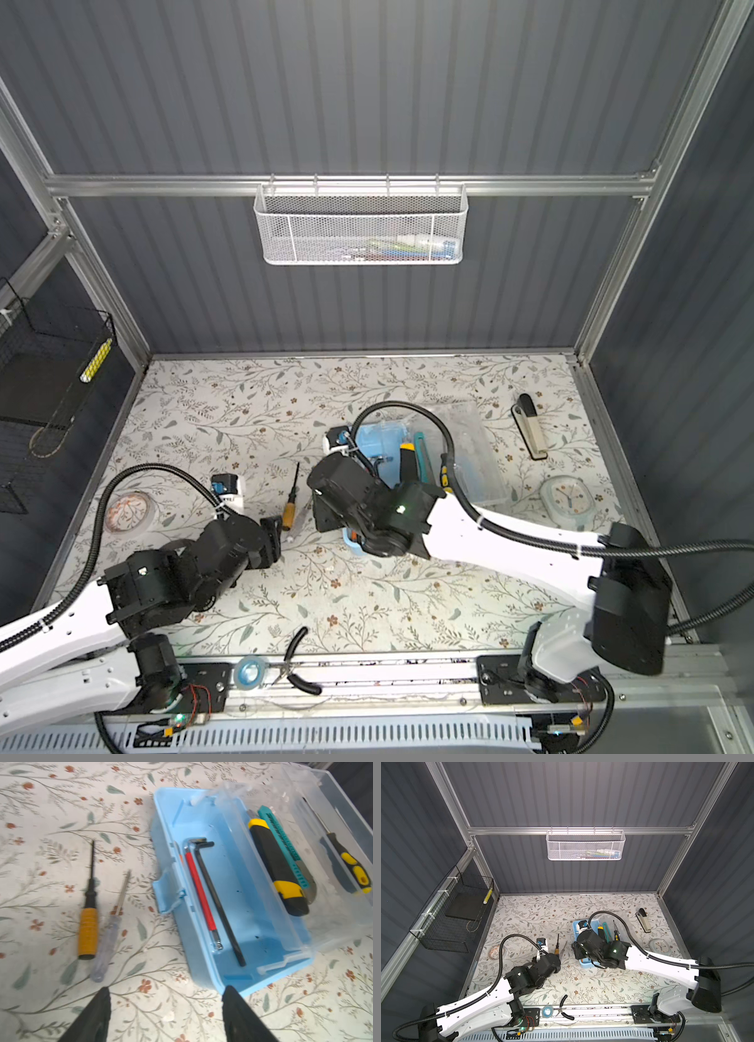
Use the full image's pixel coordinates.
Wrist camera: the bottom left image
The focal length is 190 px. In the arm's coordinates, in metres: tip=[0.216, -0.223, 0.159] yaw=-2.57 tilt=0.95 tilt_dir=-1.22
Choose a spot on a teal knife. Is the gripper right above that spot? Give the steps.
Teal knife: at (285, 840)
Where the gripper would land: (129, 993)
Error right in the image ≈ 0.212 m
Error up in the image ≈ 0.192 m
Image right, in the arm's axes = (cos(yaw), sin(yaw)) = (cos(-2.57), sin(-2.57)) = (-0.841, -0.541)
Image up, in the arm's axes = (-sin(yaw), cos(yaw)) = (0.541, -0.841)
Move = error right * image right + error up * image up = 0.212 * (-0.841, -0.541) + 0.192 * (0.541, -0.841) = (-0.074, -0.276) m
Goal = tip + move = (0.216, -0.223) + (-0.074, -0.276) = (0.142, -0.499) m
Length of the move = sqrt((-0.074)^2 + (-0.276)^2) = 0.286 m
Lined up (within 0.02 m)? 0.286 >= 0.02, so no
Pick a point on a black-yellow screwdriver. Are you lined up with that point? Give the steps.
Black-yellow screwdriver: at (351, 862)
Where the gripper would land: (129, 993)
Error right in the image ≈ 0.243 m
Error up in the image ≈ 0.130 m
Image right, in the arm's axes = (cos(yaw), sin(yaw)) = (cos(-2.57), sin(-2.57)) = (-0.841, -0.541)
Image up, in the arm's axes = (-sin(yaw), cos(yaw)) = (0.541, -0.841)
Move = error right * image right + error up * image up = 0.243 * (-0.841, -0.541) + 0.130 * (0.541, -0.841) = (-0.134, -0.241) m
Goal = tip + move = (0.216, -0.223) + (-0.134, -0.241) = (0.082, -0.464) m
Length of the move = sqrt((-0.134)^2 + (-0.241)^2) = 0.276 m
Lined up (within 0.02 m)? 0.276 >= 0.02, so no
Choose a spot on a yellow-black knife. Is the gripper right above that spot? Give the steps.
Yellow-black knife: at (276, 869)
Where the gripper would land: (129, 993)
Error right in the image ≈ 0.170 m
Error up in the image ≈ 0.133 m
Image right, in the arm's axes = (cos(yaw), sin(yaw)) = (cos(-2.57), sin(-2.57)) = (-0.841, -0.541)
Image up, in the arm's axes = (-sin(yaw), cos(yaw)) = (0.541, -0.841)
Move = error right * image right + error up * image up = 0.170 * (-0.841, -0.541) + 0.133 * (0.541, -0.841) = (-0.071, -0.204) m
Goal = tip + move = (0.216, -0.223) + (-0.071, -0.204) = (0.145, -0.427) m
Length of the move = sqrt((-0.071)^2 + (-0.204)^2) = 0.216 m
Lined up (within 0.02 m)? 0.216 >= 0.02, so no
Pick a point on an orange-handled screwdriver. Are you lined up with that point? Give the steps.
Orange-handled screwdriver: at (87, 931)
Where the gripper would land: (129, 993)
Error right in the image ≈ -0.054 m
Error up in the image ≈ 0.060 m
Image right, in the arm's axes = (cos(yaw), sin(yaw)) = (cos(-2.57), sin(-2.57)) = (-0.841, -0.541)
Image up, in the arm's axes = (-sin(yaw), cos(yaw)) = (0.541, -0.841)
Move = error right * image right + error up * image up = -0.054 * (-0.841, -0.541) + 0.060 * (0.541, -0.841) = (0.078, -0.021) m
Goal = tip + move = (0.216, -0.223) + (0.078, -0.021) = (0.294, -0.244) m
Length of the move = sqrt(0.078^2 + (-0.021)^2) = 0.081 m
Lined up (within 0.02 m)? 0.081 >= 0.02, so no
